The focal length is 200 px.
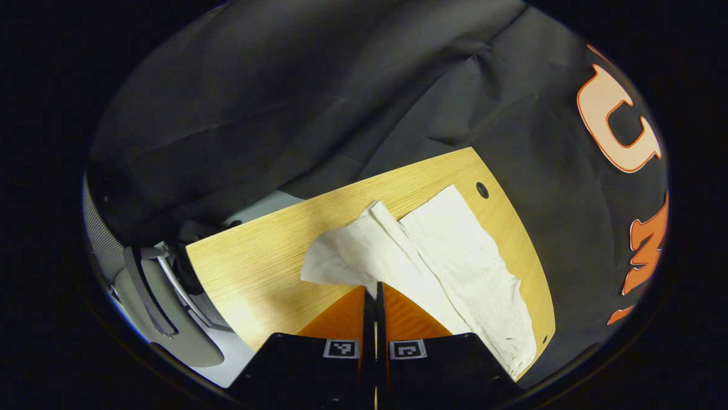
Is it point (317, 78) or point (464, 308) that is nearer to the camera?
point (464, 308)

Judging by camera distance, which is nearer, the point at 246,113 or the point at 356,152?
the point at 246,113

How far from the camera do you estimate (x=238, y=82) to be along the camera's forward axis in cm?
25.2

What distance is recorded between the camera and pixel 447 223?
0.35 metres

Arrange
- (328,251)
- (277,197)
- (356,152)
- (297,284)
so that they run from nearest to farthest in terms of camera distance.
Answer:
(297,284)
(328,251)
(356,152)
(277,197)

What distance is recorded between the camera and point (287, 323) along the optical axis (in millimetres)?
173

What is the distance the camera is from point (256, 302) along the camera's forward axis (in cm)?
17.2

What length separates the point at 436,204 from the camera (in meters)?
0.36

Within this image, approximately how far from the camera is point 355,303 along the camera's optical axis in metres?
0.11

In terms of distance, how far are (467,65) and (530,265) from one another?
695 millimetres

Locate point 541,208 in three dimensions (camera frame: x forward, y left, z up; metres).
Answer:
(0.440, -0.570, -0.013)

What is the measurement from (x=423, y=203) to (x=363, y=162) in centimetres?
40.2

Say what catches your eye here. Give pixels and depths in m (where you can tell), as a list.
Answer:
- light wooden table [252, 267]: 0.190 m
- grey office chair [161, 310]

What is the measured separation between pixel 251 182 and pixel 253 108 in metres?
0.35

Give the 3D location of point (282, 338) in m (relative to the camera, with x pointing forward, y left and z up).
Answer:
(0.064, 0.038, -0.069)

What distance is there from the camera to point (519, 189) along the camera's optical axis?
498 millimetres

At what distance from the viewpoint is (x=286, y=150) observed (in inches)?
22.15

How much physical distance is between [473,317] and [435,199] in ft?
0.90
